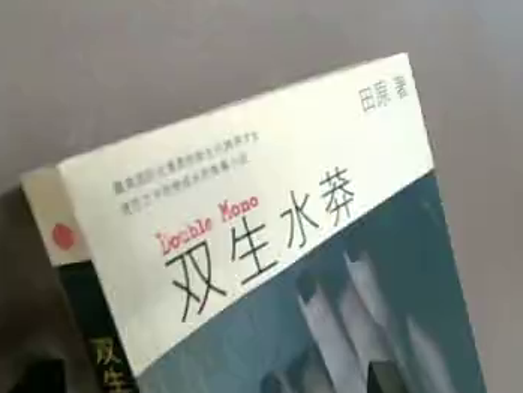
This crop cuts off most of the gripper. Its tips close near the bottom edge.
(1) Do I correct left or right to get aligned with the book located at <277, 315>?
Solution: right
